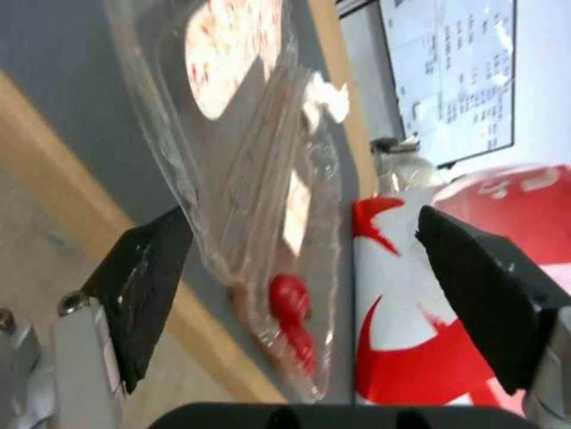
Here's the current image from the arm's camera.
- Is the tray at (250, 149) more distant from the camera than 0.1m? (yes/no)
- Yes
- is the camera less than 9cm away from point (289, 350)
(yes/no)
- No
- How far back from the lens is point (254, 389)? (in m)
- 0.181m
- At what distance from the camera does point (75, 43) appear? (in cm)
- 10.8cm
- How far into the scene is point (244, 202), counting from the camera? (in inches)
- 7.6in
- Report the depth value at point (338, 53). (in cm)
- 59.4cm
